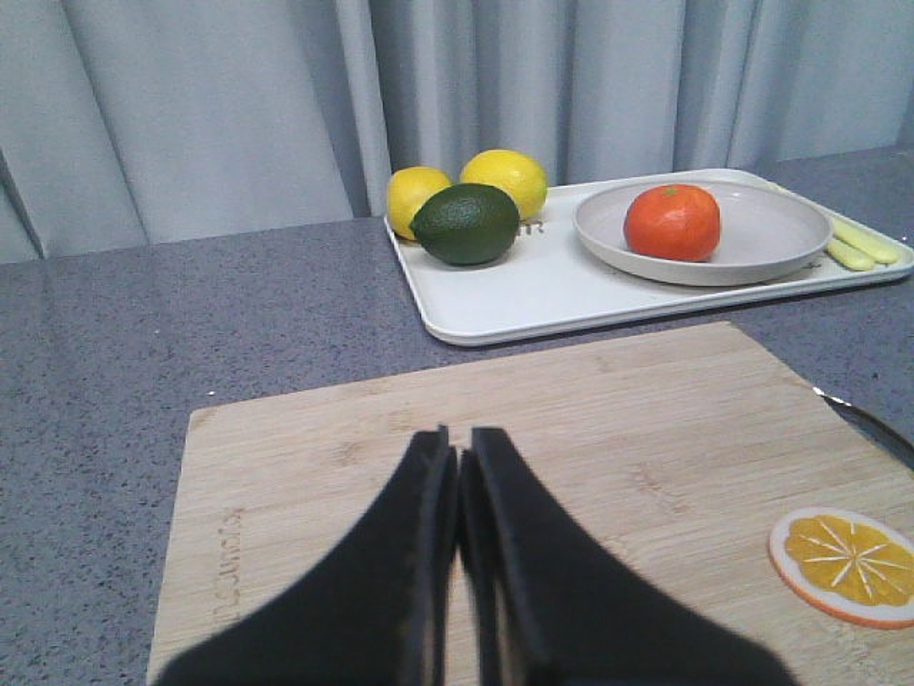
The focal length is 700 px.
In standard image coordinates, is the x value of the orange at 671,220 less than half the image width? No.
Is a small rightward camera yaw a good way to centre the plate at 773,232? Yes.
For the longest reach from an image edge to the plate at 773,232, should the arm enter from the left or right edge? Left.
